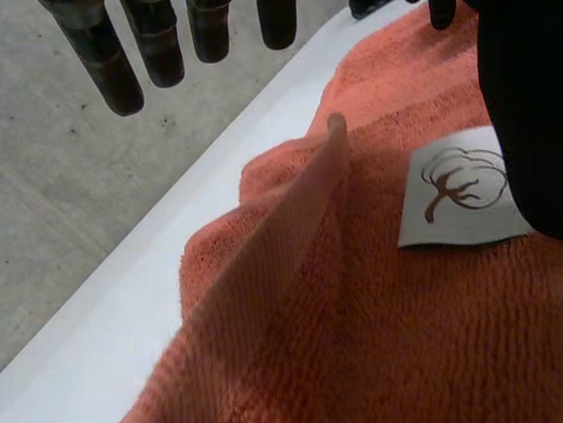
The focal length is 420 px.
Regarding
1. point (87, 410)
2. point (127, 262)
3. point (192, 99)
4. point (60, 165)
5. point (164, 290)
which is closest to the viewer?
point (87, 410)

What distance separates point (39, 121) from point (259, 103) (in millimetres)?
315

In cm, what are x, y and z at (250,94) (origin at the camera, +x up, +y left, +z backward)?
(21.1, 5.5, -75.9)

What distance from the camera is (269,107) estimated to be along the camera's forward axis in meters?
0.587

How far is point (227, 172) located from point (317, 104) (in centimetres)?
12.5

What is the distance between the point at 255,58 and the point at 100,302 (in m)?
0.520

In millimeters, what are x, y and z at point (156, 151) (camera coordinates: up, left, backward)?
(92, 192, -654)

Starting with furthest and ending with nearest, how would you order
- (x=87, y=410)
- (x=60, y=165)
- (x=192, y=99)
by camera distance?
(x=192, y=99)
(x=60, y=165)
(x=87, y=410)

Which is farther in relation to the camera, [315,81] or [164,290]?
[315,81]

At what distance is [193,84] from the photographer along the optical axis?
0.697 m

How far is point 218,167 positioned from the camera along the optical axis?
0.524 meters

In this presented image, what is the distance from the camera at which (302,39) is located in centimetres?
83.5

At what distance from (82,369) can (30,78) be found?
425mm

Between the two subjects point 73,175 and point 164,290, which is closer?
point 164,290

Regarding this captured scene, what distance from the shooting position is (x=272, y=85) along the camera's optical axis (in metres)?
0.729

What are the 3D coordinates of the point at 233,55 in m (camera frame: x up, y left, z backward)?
(0.276, 0.084, -0.744)

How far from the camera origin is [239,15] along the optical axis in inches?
29.80

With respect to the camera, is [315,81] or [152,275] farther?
[315,81]

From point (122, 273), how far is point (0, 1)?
0.401m

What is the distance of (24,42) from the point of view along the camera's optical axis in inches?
22.11

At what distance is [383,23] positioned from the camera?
49.6 cm

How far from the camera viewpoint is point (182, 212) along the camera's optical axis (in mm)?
478

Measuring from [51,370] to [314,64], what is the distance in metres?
0.485
